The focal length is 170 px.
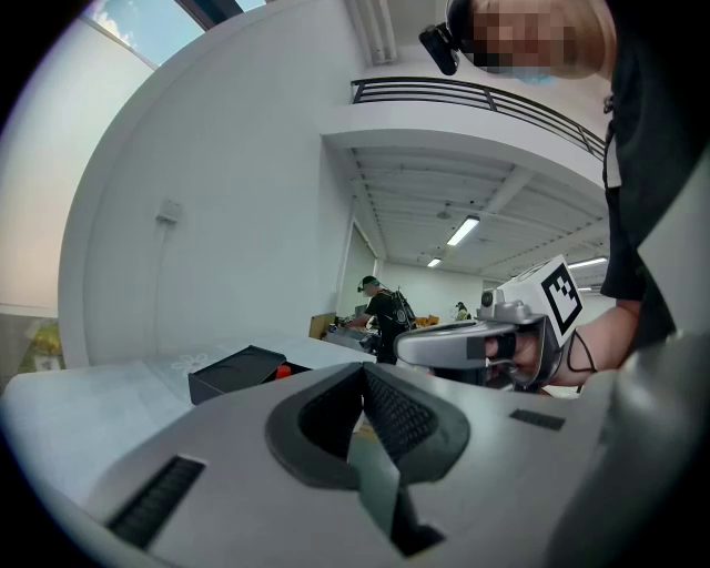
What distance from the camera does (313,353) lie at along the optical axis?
732 mm

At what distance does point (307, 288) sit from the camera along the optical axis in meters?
1.60

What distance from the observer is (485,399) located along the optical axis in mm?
47

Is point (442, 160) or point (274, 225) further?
point (442, 160)

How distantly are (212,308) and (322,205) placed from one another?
1361 mm

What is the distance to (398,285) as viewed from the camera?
459.1cm

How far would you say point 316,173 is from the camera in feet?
4.58

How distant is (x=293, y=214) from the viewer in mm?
1208

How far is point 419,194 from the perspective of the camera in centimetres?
236.7

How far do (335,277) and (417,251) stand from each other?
316.9cm

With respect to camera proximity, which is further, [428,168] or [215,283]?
[428,168]

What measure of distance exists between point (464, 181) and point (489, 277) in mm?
3660

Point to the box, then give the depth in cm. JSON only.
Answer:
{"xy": [235, 374], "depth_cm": 33.5}

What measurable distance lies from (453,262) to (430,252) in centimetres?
95.3

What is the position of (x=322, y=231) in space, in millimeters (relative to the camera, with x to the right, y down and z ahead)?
(-367, -535, 1709)

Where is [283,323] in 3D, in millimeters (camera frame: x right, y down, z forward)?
(-598, 339, 1277)

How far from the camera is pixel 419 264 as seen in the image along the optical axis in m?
4.57

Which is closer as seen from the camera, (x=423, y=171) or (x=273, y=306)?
(x=273, y=306)
